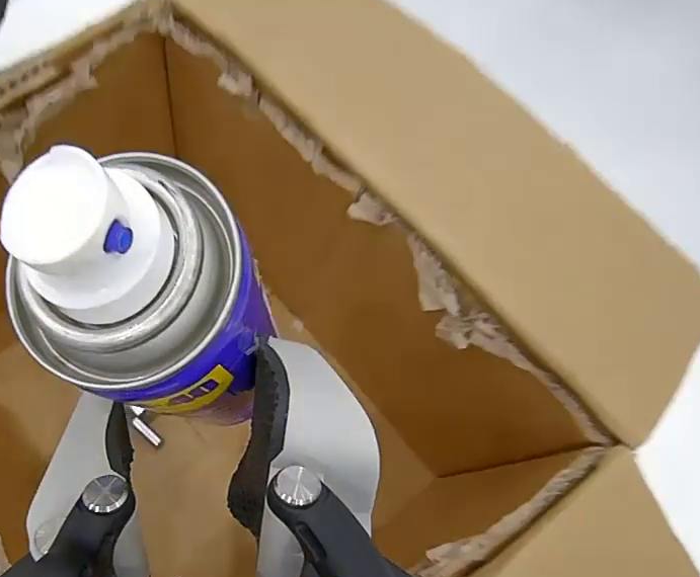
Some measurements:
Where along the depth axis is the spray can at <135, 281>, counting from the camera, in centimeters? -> Approx. 7.4cm
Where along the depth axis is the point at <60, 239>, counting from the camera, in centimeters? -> Approx. 6.6cm
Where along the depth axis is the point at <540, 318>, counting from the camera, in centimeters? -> Approx. 21.5cm
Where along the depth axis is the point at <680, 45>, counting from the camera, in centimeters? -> Approx. 179.4cm
